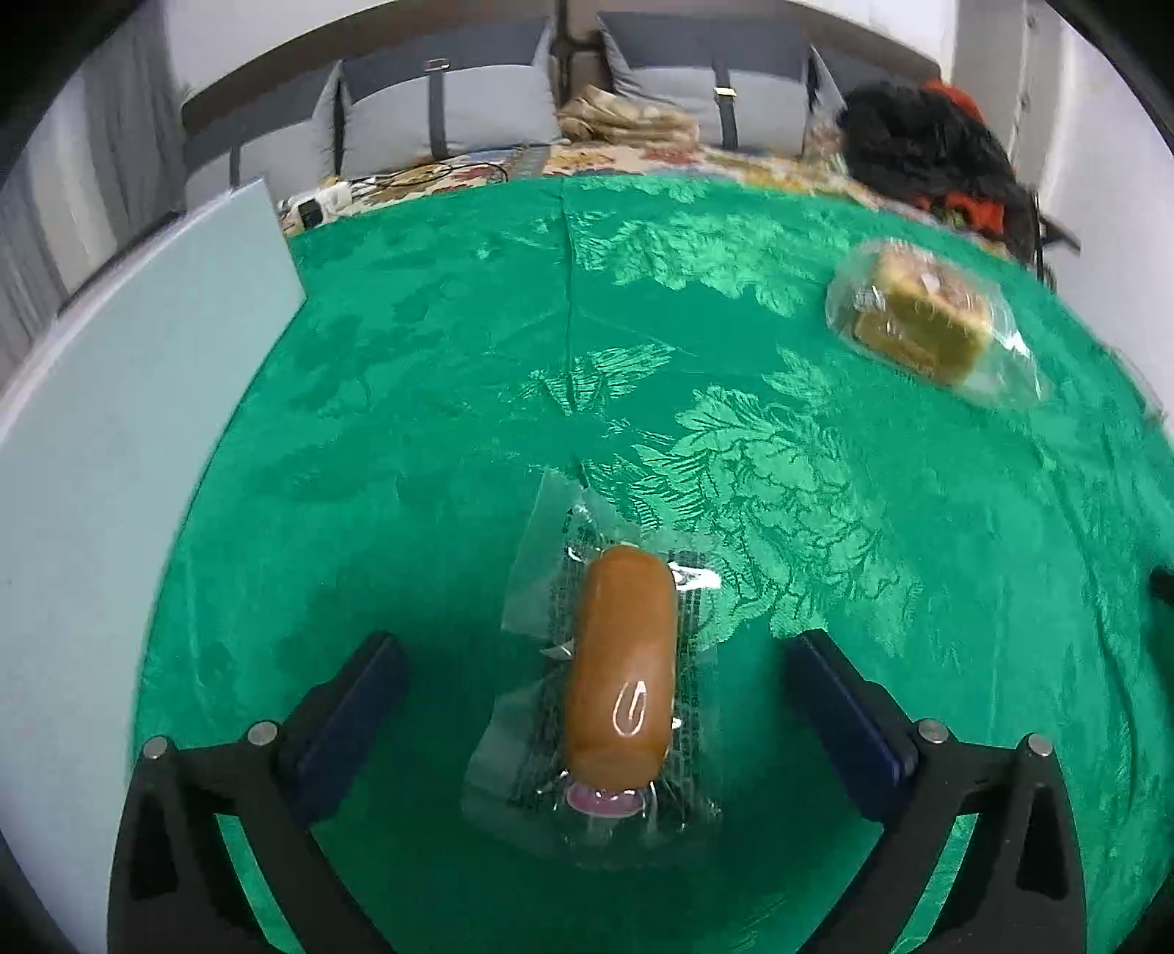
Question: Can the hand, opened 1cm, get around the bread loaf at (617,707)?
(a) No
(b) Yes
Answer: (a) No

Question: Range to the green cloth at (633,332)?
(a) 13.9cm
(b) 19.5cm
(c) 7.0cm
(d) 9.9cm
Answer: (b) 19.5cm

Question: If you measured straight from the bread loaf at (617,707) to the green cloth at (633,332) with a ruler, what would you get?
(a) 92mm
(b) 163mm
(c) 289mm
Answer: (b) 163mm

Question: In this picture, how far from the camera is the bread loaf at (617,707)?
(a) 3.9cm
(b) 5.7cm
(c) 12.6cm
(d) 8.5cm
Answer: (d) 8.5cm

